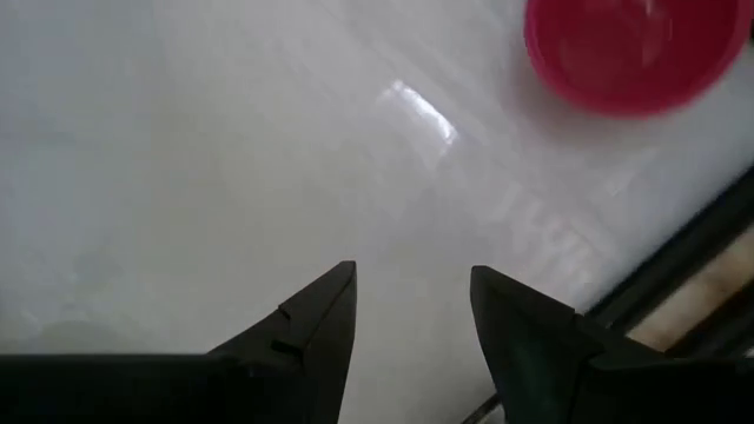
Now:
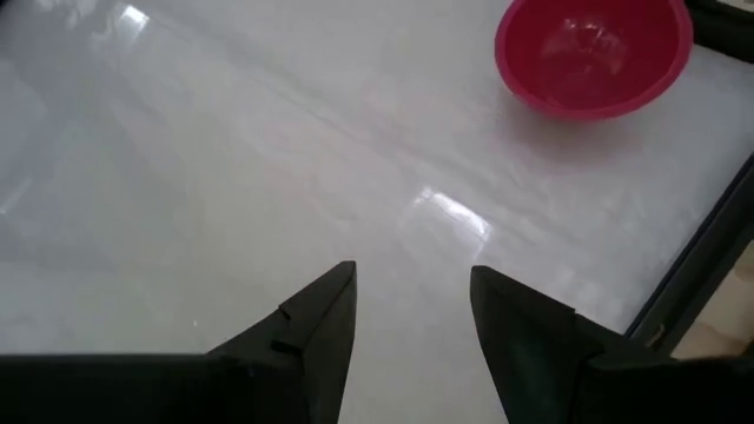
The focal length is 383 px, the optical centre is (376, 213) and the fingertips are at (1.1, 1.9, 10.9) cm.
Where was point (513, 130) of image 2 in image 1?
[517, 96]
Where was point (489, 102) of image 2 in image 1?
[498, 60]
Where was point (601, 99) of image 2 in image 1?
[626, 93]
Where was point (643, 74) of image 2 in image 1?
[678, 72]
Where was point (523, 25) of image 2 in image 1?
out of view
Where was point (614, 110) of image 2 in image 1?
[637, 113]
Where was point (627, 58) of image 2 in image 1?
[666, 45]
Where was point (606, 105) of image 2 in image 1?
[628, 104]
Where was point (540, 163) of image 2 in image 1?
[539, 138]
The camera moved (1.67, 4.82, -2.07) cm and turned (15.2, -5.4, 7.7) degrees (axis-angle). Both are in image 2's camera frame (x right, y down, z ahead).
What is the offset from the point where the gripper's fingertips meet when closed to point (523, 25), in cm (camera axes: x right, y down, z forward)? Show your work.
In image 1: out of view, so can't triangulate
Estimated depth ≈ 27.5 cm
Right of the camera ≈ 10.7 cm
Down from the camera ≈ -13.7 cm
From the fingertips = (right, down, depth) - fingertips = (10.7, -13.7, 27.5) - (1.1, 1.9, 10.9) = (9.6, -15.6, 16.6) cm
Between the fingers? no
